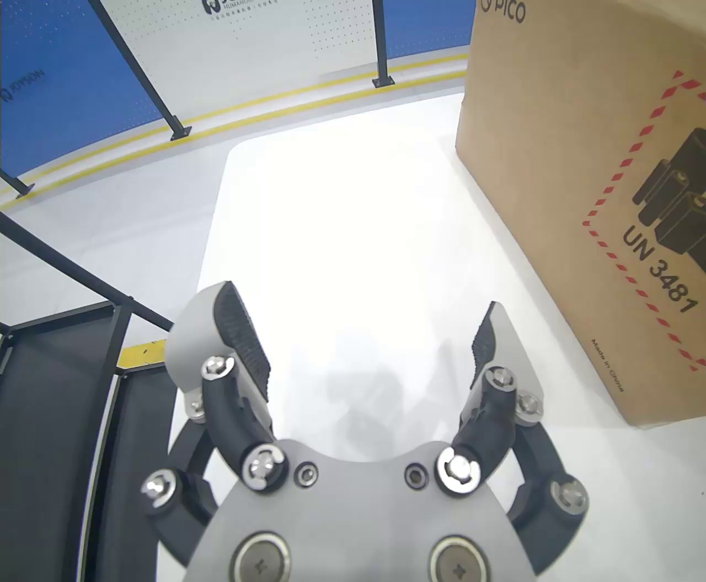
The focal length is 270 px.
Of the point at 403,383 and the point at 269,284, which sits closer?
the point at 403,383

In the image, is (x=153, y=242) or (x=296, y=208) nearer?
(x=296, y=208)

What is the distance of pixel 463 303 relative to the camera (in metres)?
0.209

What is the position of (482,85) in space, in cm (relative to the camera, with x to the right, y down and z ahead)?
(10.6, -17.8, 21.7)

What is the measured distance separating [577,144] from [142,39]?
228.4 cm

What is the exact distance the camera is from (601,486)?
0.135 metres

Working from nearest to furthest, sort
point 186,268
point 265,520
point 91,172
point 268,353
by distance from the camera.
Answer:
point 265,520 → point 268,353 → point 186,268 → point 91,172

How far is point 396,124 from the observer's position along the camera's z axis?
352mm

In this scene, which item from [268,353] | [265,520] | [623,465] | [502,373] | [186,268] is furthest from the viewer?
[186,268]

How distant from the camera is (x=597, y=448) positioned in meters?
0.145

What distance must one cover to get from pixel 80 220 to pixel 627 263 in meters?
2.287

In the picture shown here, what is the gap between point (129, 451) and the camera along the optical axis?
0.701 m

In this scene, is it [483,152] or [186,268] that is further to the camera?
[186,268]

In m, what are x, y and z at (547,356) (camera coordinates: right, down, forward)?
(0.130, 0.045, 0.178)

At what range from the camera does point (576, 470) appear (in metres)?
0.142

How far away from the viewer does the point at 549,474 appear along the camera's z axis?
0.226 ft

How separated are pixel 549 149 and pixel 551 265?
0.266ft

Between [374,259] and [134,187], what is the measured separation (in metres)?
1.993

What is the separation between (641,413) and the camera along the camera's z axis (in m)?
0.137

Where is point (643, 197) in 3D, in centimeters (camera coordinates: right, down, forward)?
(13.2, -4.4, 11.1)

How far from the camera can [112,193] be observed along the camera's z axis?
155.0cm

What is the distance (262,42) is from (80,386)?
1.991 m

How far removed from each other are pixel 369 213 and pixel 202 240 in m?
1.211
